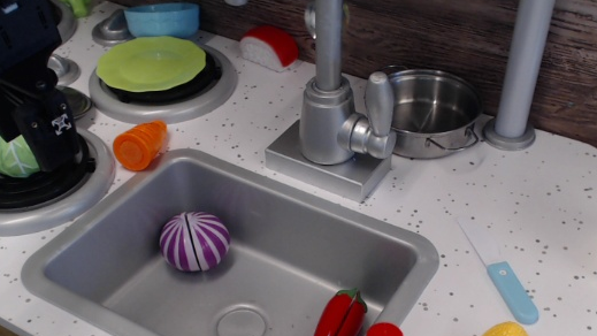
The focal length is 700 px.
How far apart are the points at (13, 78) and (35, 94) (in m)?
0.020
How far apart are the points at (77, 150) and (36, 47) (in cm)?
6.5
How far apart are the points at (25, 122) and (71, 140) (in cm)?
4.0
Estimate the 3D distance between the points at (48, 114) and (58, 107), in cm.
0.7
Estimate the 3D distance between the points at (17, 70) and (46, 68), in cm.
1.6
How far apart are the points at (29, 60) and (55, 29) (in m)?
0.025
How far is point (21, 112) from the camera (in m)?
0.399
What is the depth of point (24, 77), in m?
0.394
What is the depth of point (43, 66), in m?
0.400
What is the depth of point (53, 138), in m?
0.430
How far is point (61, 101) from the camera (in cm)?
41.1
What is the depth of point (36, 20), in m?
0.399
